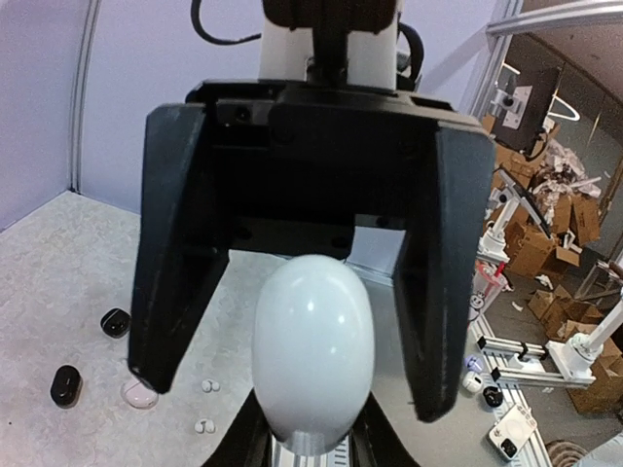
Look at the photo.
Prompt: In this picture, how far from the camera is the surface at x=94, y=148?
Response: 81.3 centimeters

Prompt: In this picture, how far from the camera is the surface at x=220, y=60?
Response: 70.2 centimeters

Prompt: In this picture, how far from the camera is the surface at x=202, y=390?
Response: 45.2 centimeters

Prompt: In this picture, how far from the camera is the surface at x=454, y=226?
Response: 7.5 centimeters

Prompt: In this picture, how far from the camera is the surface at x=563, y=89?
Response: 299.4 centimeters

